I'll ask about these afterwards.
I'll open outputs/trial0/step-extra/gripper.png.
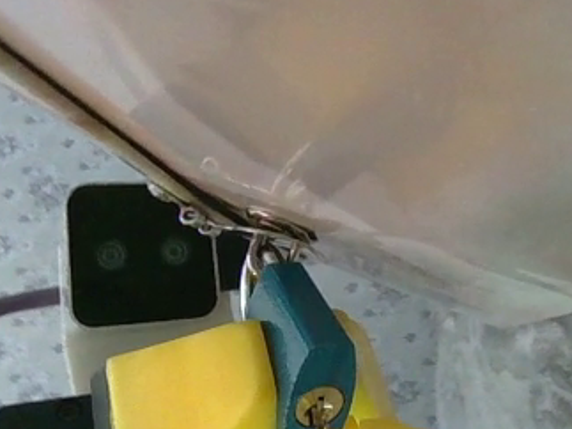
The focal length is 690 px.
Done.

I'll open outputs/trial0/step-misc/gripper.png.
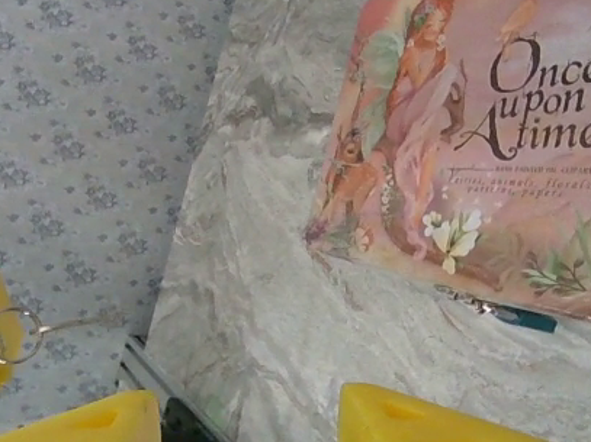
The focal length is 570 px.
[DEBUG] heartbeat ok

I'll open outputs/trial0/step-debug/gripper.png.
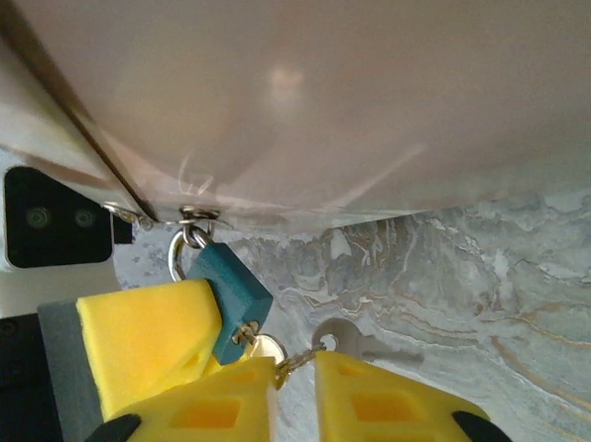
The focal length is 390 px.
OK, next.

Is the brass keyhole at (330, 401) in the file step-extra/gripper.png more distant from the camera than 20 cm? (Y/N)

N

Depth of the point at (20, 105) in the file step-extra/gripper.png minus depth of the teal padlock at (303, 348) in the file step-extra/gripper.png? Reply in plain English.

Compared with the teal padlock at (303, 348) in the file step-extra/gripper.png, the point at (20, 105) in the file step-extra/gripper.png is farther from the lens by 70.7 cm.

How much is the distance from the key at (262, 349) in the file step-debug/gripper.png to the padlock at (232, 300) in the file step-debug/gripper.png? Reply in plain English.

The distance separating the key at (262, 349) in the file step-debug/gripper.png and the padlock at (232, 300) in the file step-debug/gripper.png is roughly 1.6 cm.

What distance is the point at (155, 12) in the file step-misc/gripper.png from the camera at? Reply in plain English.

The point at (155, 12) in the file step-misc/gripper.png has a depth from the camera of 80.8 cm.

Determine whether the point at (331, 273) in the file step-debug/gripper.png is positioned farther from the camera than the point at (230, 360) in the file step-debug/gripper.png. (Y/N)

Y

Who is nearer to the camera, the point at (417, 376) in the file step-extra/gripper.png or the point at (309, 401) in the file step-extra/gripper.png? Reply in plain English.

For the point at (417, 376) in the file step-extra/gripper.png versus the point at (309, 401) in the file step-extra/gripper.png, closer to the camera is the point at (309, 401) in the file step-extra/gripper.png.

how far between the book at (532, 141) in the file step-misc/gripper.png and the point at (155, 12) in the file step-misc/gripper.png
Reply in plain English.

The actual distance between the book at (532, 141) in the file step-misc/gripper.png and the point at (155, 12) in the file step-misc/gripper.png is close to 68.8 cm.

